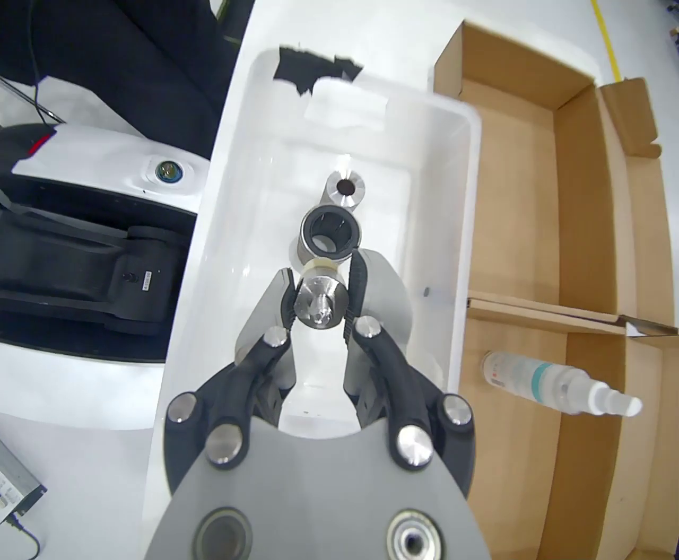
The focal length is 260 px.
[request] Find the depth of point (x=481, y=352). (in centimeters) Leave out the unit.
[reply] 29
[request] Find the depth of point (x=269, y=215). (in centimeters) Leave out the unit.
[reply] 27
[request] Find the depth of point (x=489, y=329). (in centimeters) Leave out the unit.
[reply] 29
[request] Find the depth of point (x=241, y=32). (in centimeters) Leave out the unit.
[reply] 72
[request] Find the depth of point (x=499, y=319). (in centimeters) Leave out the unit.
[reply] 27
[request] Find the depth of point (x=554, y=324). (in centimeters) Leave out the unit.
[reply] 25
